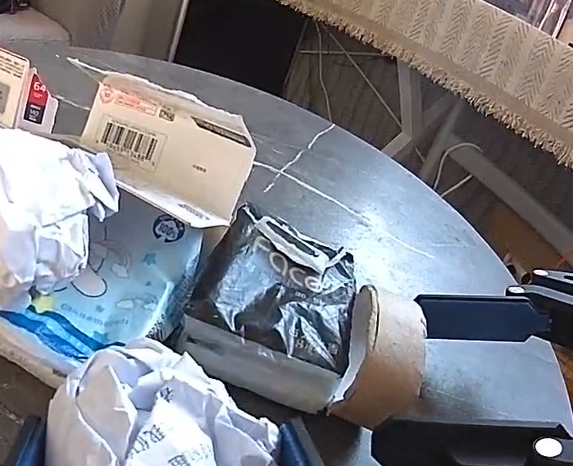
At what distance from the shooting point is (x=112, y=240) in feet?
0.517

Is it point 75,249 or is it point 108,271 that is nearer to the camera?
point 75,249

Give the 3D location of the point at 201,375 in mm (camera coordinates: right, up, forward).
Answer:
(-19, -33, 114)

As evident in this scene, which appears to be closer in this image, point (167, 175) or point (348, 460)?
point (348, 460)

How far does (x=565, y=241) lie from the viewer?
38.44 inches

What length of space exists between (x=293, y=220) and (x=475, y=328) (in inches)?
4.25

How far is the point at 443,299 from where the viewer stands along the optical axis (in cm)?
19.7

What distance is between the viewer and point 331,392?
0.476 ft

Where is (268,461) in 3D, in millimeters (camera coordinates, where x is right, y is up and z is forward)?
(-2, -49, 101)

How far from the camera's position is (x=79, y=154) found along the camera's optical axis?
0.414 ft

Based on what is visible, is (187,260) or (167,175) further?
(167,175)

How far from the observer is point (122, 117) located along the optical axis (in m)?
0.189

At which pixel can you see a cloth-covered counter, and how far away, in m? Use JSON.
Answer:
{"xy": [413, 3], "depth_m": 0.902}

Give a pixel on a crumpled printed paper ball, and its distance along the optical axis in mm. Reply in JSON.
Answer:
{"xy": [159, 463], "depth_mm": 84}

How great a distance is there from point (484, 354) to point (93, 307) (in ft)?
0.598

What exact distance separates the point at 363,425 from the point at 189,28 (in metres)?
1.538

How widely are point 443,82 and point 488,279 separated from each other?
678mm

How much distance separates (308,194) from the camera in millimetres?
291

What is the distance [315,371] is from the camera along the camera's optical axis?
143mm

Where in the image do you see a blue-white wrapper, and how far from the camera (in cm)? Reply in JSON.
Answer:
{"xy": [102, 282], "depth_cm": 14.6}
